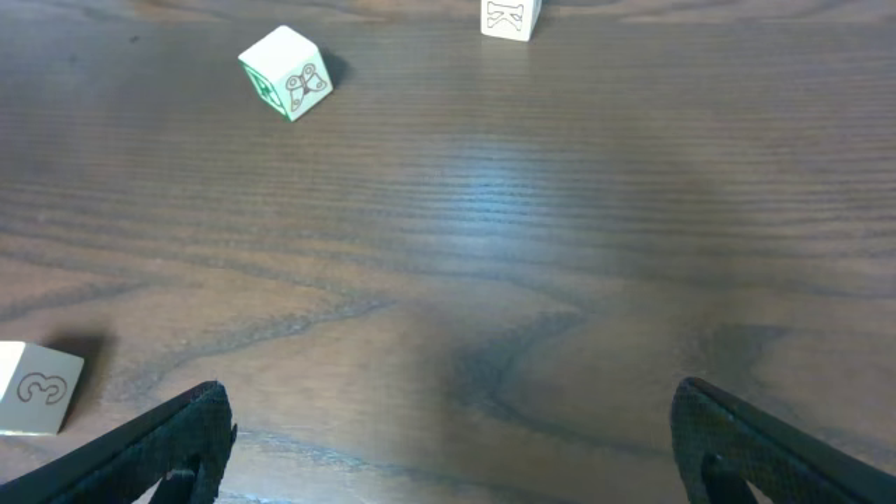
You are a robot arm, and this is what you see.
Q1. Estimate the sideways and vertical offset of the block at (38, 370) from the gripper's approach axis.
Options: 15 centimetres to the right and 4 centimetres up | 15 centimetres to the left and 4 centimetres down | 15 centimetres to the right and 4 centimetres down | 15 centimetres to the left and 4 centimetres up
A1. 15 centimetres to the left and 4 centimetres down

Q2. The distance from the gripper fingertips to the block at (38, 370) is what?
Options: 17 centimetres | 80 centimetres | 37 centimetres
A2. 17 centimetres

